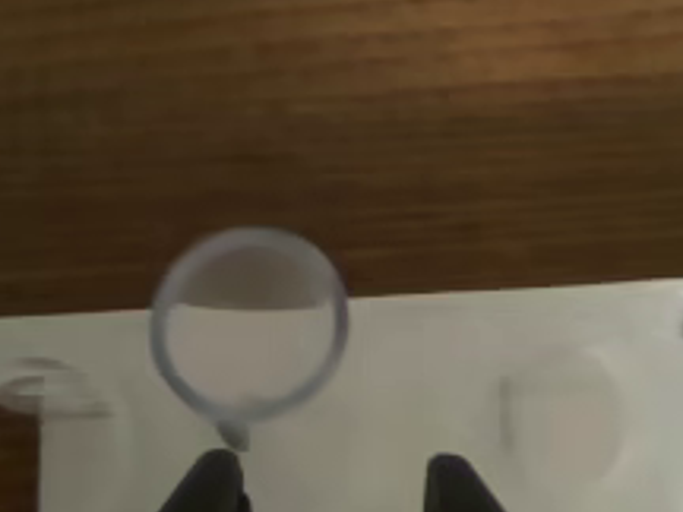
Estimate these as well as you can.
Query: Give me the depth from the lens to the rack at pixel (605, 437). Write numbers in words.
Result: one hundred forty-one millimetres
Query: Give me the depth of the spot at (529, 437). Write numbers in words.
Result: one hundred forty-two millimetres
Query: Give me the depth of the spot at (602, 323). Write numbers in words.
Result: one hundred forty-four millimetres
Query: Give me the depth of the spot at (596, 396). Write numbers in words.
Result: one hundred forty-two millimetres
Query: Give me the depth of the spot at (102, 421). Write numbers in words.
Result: one hundred forty-five millimetres
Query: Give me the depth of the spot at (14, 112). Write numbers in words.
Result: two hundred twenty-four millimetres
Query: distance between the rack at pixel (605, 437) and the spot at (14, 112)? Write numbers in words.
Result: one hundred forty-seven millimetres
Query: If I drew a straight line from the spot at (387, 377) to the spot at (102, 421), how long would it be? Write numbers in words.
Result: forty millimetres
